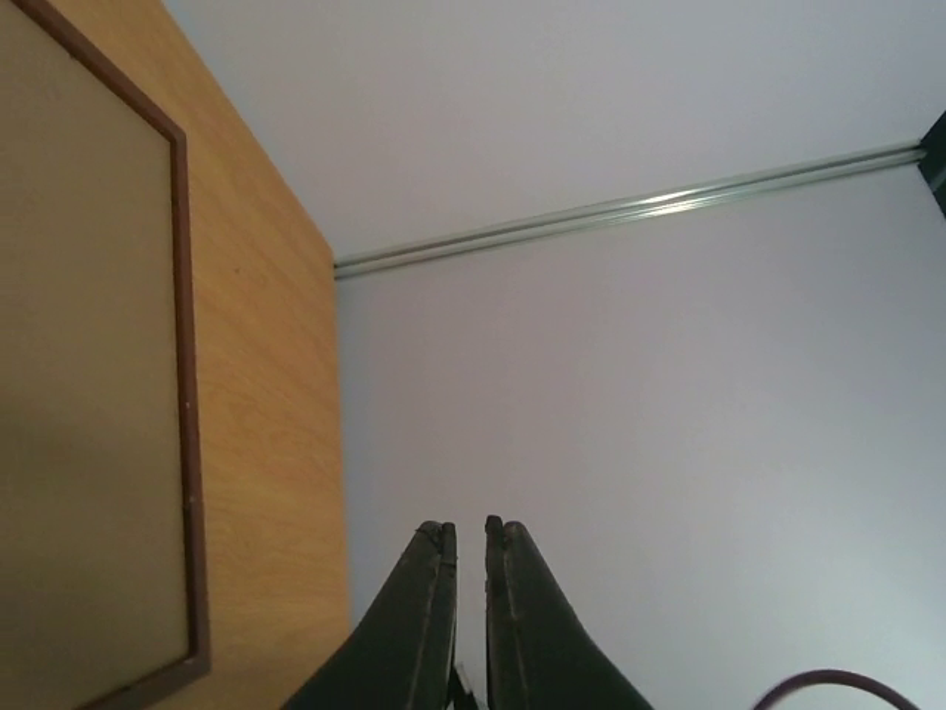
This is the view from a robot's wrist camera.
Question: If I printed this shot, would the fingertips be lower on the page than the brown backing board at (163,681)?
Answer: no

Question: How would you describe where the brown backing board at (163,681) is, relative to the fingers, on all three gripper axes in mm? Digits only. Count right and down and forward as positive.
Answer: (-195, +271, +159)

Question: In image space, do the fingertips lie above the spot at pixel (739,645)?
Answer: yes

